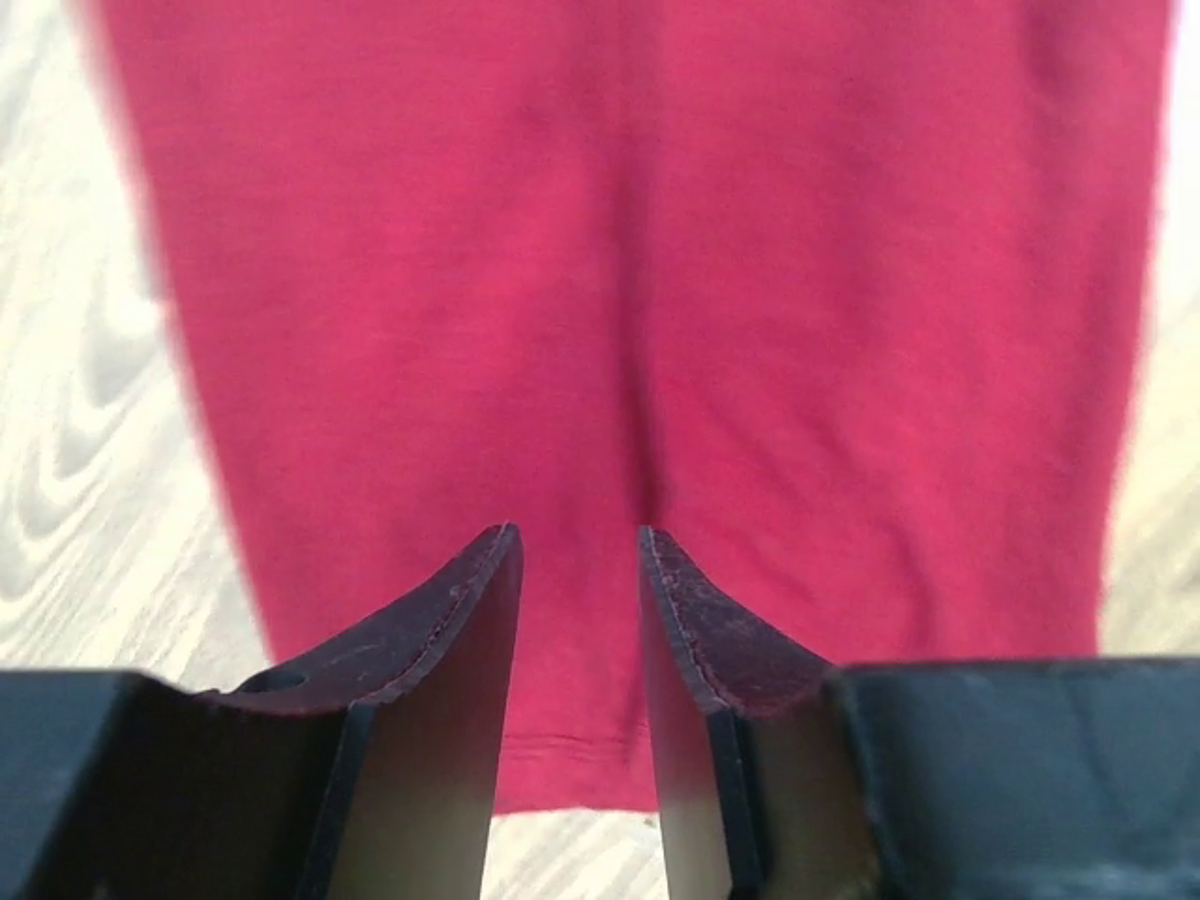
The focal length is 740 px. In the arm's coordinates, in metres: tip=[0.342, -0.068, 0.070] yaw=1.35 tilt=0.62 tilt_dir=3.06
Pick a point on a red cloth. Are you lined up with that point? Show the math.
Red cloth: at (769, 280)
Going straight down, the gripper lands at: (604, 464)
Error right in the picture ≈ 0.042 m
Error up in the picture ≈ 0.049 m
Picture right, in the arm's axes = (cos(yaw), sin(yaw)) = (cos(1.35), sin(1.35)) = (0.219, 0.976)
Picture up, in the arm's axes = (-sin(yaw), cos(yaw)) = (-0.976, 0.219)
Move = error right × picture right + error up × picture up = 0.042 × (0.219, 0.976) + 0.049 × (-0.976, 0.219) = (-0.039, 0.052) m
Target = tip + move = (0.342, -0.068) + (-0.039, 0.052) = (0.303, -0.016) m
Distance to move = √((-0.039)² + 0.052²) = 0.065 m
Lined up (within 0.02 m)? 0.065 ≥ 0.02, so no
